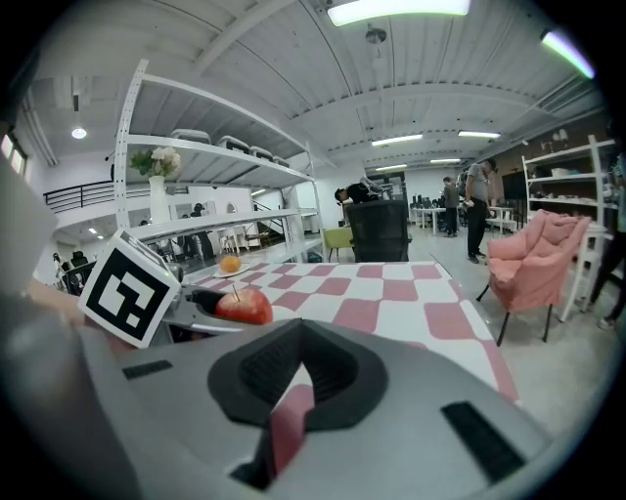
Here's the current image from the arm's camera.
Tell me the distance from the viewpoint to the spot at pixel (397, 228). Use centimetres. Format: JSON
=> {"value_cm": 107.4}
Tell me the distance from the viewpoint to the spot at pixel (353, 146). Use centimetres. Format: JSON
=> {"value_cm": 370.0}
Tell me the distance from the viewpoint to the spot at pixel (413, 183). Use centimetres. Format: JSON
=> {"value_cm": 441.6}
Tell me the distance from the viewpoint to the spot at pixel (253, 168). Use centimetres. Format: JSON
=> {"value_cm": 112.7}
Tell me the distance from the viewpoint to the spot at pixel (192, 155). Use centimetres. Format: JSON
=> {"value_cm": 65.8}
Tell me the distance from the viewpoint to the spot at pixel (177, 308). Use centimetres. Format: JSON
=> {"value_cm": 11.3}
